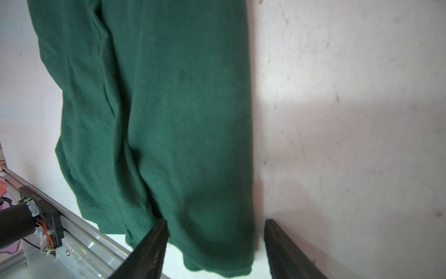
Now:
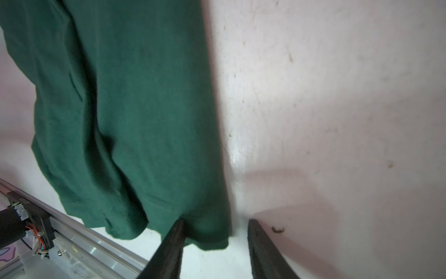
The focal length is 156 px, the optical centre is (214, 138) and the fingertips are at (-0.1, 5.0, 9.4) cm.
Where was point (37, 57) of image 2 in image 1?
[72, 67]
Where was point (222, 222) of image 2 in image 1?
[247, 249]
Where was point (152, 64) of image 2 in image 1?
[192, 88]
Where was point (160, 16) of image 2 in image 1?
[207, 46]
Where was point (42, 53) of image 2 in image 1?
[77, 64]
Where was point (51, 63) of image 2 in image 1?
[85, 74]
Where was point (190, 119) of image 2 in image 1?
[229, 147]
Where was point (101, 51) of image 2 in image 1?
[141, 71]
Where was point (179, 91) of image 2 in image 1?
[220, 119]
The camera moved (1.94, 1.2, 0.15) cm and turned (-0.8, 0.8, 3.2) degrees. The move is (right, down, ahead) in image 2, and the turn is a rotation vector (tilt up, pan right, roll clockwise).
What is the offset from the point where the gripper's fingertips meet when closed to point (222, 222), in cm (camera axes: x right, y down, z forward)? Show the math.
Match in image 1: (247, 249)
Lens distortion: small
Corrected for the turn = (247, 249) rotated by (0.8, -0.8, -3.2) degrees = (250, 243)
Parallax in x = 250 − 222 = 28 px
Pixels from centre = 250 − 214 = 36 px
Depth = (focal length × move right − pixels from centre × move ahead) / parallax = (156 × 1.94 − 36 × 0.15) / 28 = (302.64 − 5.4) / 28 = 297.24 / 28 = 10.6 cm
Right of the camera ≈ 0.5 cm
Down from the camera ≈ 5.3 cm
Offset = (right, down, depth) − fingertips = (0.5, 5.3, 10.6) − (-0.1, 5.0, 9.4) = (0.6, 0.3, 1.2) cm
If I closed now, would that point be between the fingertips? maybe
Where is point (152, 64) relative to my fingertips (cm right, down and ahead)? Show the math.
Match in image 1: (192, 88)
Lens distortion: small
Corrected for the turn = (192, 88) rotated by (0.8, -0.8, -3.2) degrees = (187, 87)
Parallax in x = 187 − 152 = 35 px
Pixels from centre = 187 − 214 = -27 px
Depth = (focal length × move right − pixels from centre × move ahead) / parallax = (156 × 1.94 − (-27) × 0.15) / 35 = (302.64 − (-4.05)) / 35 = 306.69 / 35 = 8.8 cm
Right of the camera ≈ -3.5 cm
Down from the camera ≈ -3.9 cm
Offset = (right, down, depth) − fingertips = (-3.5, -3.9, 8.8) − (-0.1, 5.0, 9.4) = (-3.4, -8.9, -0.6) cm
If I closed now, would that point be between the fingertips? no
